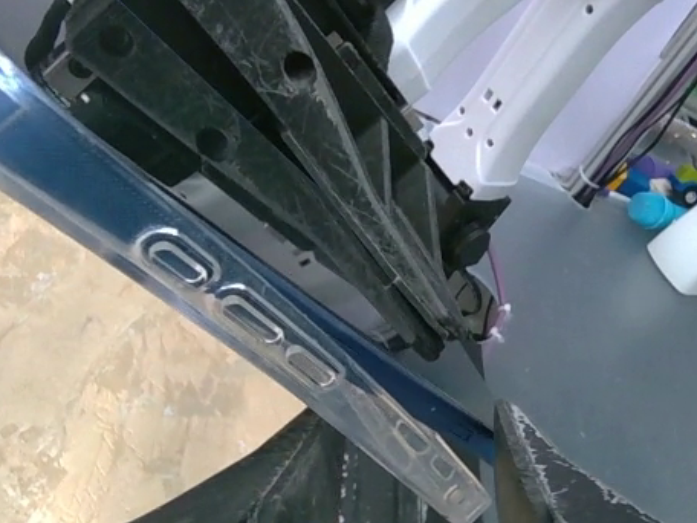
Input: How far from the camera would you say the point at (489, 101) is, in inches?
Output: Looks like 18.1 in.
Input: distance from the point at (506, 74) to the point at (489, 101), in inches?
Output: That's roughly 0.9 in.
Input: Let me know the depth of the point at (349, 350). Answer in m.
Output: Estimated at 0.113 m.
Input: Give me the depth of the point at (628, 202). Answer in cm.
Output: The point at (628, 202) sits about 87.9 cm away.
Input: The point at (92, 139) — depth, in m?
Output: Depth: 0.075 m.
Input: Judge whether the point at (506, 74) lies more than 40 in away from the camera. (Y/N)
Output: N
